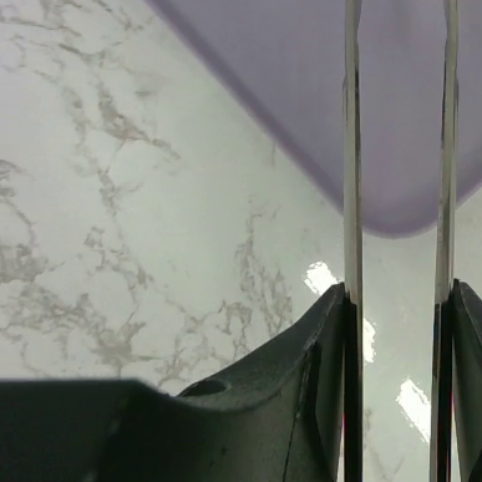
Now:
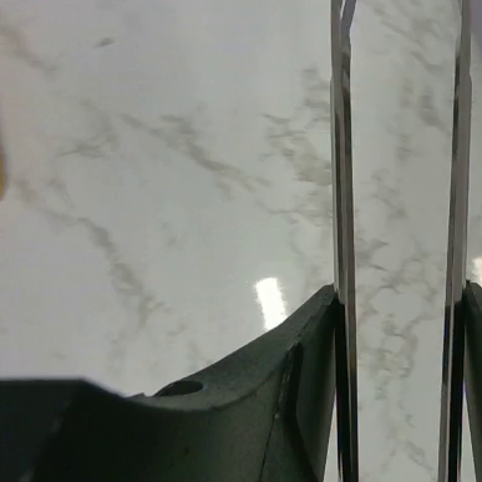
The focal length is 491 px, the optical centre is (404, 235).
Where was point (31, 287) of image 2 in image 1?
out of view
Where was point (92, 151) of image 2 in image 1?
out of view
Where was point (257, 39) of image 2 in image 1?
out of view
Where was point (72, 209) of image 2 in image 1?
out of view
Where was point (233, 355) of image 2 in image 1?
on the gripper
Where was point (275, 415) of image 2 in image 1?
on the gripper
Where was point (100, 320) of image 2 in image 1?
out of view
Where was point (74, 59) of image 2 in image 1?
out of view
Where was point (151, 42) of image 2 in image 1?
out of view
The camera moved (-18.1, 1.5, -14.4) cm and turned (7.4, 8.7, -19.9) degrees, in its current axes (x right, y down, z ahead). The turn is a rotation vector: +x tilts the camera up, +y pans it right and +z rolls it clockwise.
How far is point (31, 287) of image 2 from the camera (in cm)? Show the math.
In image 1: out of view, so can't triangulate
Estimated depth ≈ 35.3 cm
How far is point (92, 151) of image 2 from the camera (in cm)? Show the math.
In image 1: out of view, so can't triangulate
Estimated depth ≈ 35.6 cm
